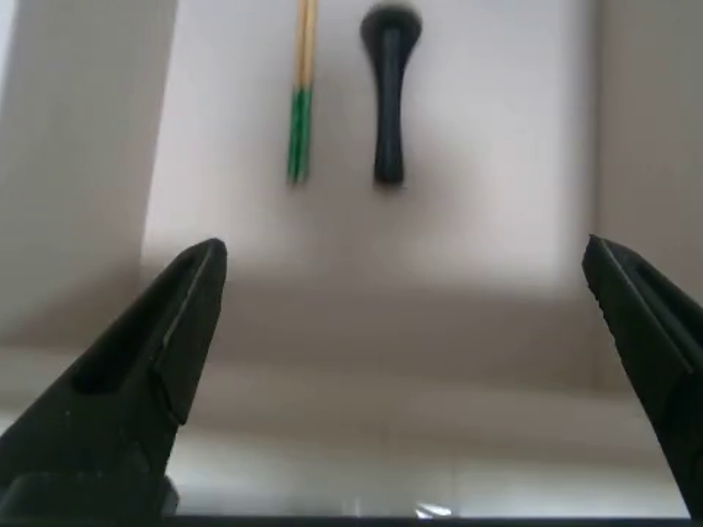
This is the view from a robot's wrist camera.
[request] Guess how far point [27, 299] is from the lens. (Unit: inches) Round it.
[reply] 10 inches from the camera.
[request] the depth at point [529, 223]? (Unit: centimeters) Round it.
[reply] I'd estimate 34 centimeters.
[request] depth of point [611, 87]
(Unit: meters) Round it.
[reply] I'd estimate 0.32 meters.
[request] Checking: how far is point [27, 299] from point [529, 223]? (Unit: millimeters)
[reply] Estimated: 308 millimeters.
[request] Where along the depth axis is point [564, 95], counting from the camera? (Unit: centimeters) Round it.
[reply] Roughly 34 centimeters from the viewpoint.
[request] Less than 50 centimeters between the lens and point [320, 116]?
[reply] yes
